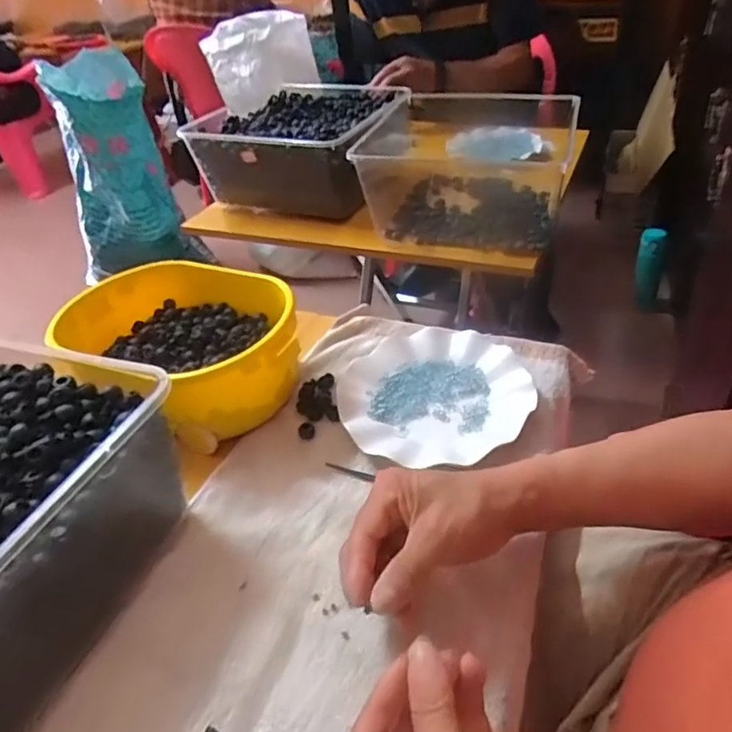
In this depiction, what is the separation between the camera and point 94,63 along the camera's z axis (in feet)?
4.899

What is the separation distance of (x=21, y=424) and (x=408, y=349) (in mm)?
343

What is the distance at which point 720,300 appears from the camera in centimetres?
129.4

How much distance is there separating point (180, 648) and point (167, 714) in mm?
42

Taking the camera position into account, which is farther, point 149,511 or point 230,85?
point 230,85

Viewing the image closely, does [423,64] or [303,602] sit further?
[423,64]

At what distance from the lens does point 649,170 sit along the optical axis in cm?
146.3

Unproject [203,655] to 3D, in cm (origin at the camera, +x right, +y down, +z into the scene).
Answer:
(-10.9, 19.7, 42.5)

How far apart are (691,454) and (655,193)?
4.394ft

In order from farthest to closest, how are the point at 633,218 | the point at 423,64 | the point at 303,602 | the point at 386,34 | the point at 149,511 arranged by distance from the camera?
the point at 633,218
the point at 386,34
the point at 423,64
the point at 149,511
the point at 303,602

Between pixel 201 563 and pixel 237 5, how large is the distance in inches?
76.44

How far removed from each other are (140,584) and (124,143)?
1.243 meters

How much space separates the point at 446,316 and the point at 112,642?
1093 mm

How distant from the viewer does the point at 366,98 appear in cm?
99.5

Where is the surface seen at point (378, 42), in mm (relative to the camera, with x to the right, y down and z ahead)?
(37, -870, 1455)

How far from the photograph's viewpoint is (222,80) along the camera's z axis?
146.3 cm

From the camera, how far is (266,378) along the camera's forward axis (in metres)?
0.525

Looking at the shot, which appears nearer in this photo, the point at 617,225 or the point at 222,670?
the point at 222,670

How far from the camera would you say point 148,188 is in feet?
4.955

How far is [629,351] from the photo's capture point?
4.660 ft

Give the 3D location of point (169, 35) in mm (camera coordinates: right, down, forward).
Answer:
(-610, -1044, 1779)

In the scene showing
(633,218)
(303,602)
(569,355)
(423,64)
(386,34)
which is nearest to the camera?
(303,602)

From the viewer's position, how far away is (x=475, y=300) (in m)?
1.401
